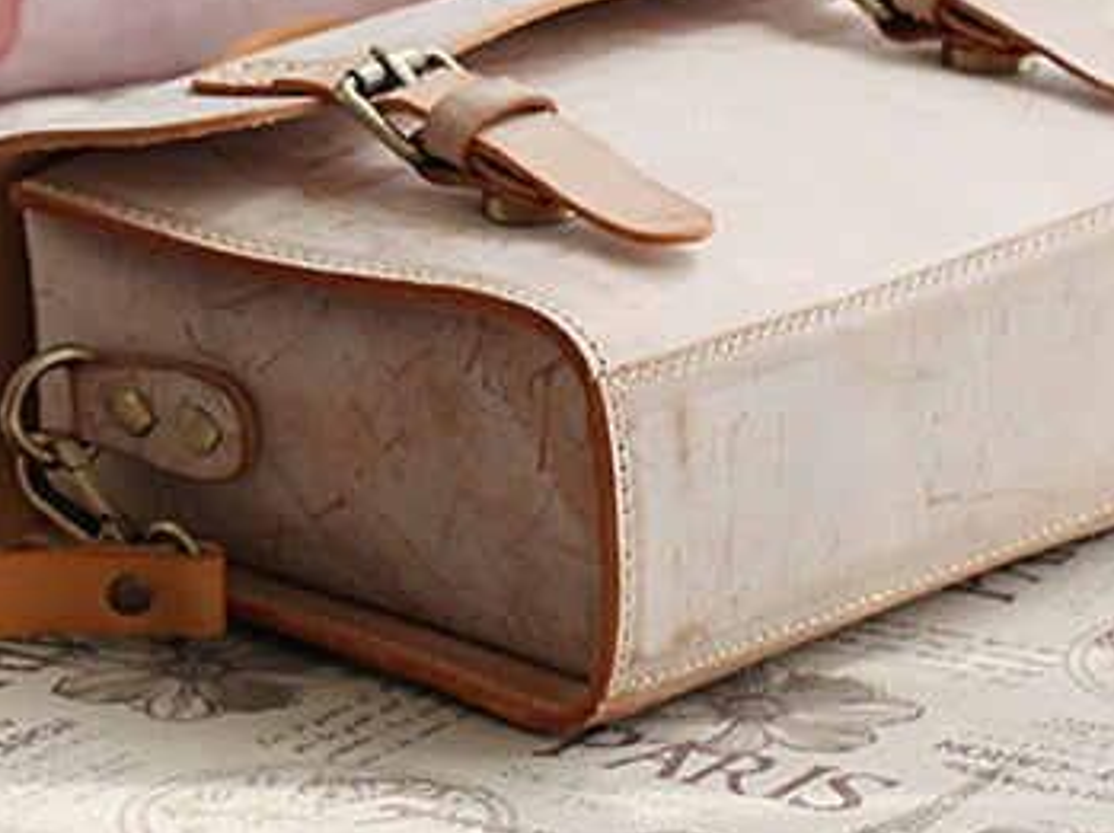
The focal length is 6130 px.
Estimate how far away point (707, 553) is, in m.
0.996
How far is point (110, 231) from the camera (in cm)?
104.4
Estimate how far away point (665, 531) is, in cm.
98.8
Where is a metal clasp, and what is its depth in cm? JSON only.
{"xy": [71, 464], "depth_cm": 105.8}
